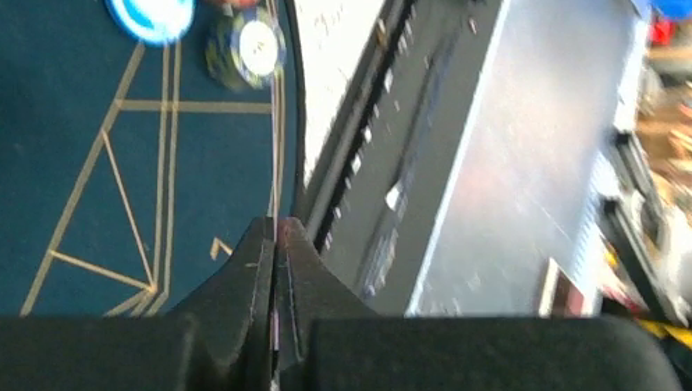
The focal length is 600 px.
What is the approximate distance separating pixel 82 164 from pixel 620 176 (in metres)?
0.85

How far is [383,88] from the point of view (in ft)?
1.49

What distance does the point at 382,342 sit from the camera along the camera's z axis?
0.04m

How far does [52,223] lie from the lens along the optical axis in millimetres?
257

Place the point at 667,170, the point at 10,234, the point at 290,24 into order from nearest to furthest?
the point at 10,234
the point at 290,24
the point at 667,170

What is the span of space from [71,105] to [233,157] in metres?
0.10

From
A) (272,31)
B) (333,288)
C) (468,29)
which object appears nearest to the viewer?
(333,288)

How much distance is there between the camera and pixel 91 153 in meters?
0.27

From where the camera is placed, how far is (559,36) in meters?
0.72

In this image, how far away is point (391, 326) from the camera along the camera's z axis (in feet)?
0.12

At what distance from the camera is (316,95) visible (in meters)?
0.40

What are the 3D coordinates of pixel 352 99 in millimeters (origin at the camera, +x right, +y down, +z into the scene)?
(4, -70, 430)

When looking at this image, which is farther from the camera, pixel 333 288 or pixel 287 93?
pixel 287 93

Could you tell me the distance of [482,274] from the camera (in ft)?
1.94

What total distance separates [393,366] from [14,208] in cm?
25.4

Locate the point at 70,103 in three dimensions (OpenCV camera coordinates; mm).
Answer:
(-125, -41, 258)

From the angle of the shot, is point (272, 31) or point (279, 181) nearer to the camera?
point (272, 31)

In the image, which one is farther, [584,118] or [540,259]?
[584,118]

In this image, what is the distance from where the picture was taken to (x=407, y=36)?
1.556 ft

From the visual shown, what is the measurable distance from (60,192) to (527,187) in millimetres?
515

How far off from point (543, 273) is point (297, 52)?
458 mm

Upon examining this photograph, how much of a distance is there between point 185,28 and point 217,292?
0.798 ft

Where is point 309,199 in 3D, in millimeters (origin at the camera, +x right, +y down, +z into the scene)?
(-25, 2, 404)
